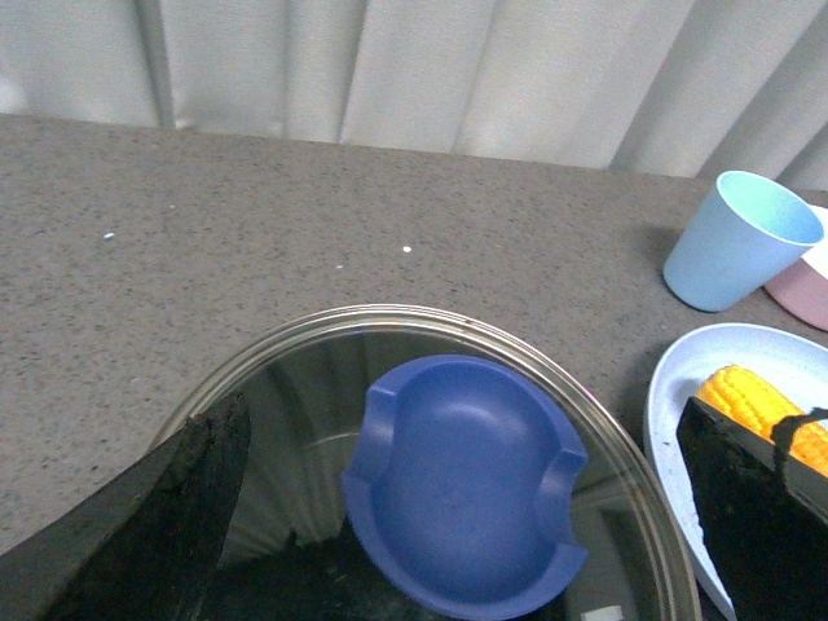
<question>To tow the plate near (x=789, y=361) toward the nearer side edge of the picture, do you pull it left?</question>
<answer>no</answer>
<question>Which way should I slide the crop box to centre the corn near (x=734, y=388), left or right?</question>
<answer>right</answer>
